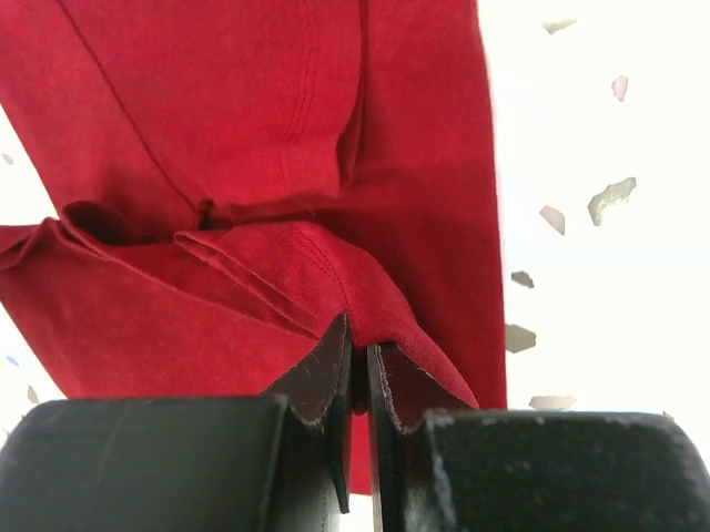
Is point (306, 456) more distant from the camera than 2cm?
Options: No | Yes
Yes
Work out whether point (616, 382) or point (171, 321) is the more distant one.
Options: point (616, 382) | point (171, 321)
point (171, 321)
Which is closer to the camera if you compare point (178, 275) and point (282, 263)?
Options: point (282, 263) | point (178, 275)
point (282, 263)
From the camera, how far is point (71, 108)?
Options: 34.1cm | 21.6cm
21.6cm
does point (538, 181) exceed 30cm in distance from the camera
Options: Yes | No
No
Distance, point (616, 382) to point (282, 263)?
Options: 58.1cm | 14.9cm | 29.5cm | 114.8cm
14.9cm
